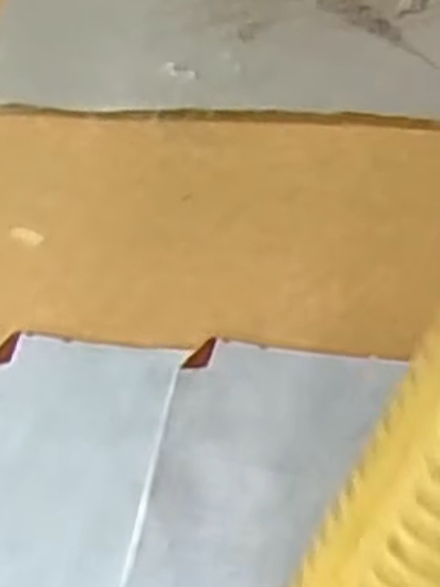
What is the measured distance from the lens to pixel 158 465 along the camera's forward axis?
0.935 ft

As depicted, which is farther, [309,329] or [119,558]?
[309,329]

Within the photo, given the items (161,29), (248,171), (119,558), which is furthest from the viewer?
(161,29)

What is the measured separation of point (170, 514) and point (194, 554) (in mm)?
14

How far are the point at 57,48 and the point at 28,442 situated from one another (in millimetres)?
183

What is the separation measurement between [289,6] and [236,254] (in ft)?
0.454

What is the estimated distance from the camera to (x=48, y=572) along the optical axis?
0.270 metres

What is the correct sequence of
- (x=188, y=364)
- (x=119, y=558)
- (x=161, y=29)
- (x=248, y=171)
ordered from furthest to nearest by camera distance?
(x=161, y=29)
(x=248, y=171)
(x=188, y=364)
(x=119, y=558)

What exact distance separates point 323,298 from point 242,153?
74mm

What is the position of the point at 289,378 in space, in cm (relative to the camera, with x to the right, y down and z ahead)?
(2.1, 2.6, 30.0)

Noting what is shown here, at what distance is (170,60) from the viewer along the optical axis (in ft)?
1.303

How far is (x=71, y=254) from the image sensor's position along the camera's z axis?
13.56 inches

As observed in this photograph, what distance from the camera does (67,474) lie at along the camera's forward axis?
0.289 meters

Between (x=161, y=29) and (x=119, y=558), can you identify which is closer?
(x=119, y=558)

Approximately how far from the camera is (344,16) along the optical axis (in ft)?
1.360

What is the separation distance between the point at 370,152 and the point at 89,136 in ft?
0.354

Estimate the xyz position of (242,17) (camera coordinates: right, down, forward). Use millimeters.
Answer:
(9, -117, 414)

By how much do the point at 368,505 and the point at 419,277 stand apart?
0.170 m

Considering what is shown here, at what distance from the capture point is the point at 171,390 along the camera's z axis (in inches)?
11.77

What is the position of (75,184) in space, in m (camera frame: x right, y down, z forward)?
(-0.053, -0.041, 0.364)

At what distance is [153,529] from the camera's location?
0.274m

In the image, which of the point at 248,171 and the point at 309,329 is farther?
the point at 248,171

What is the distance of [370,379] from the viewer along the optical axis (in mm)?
297
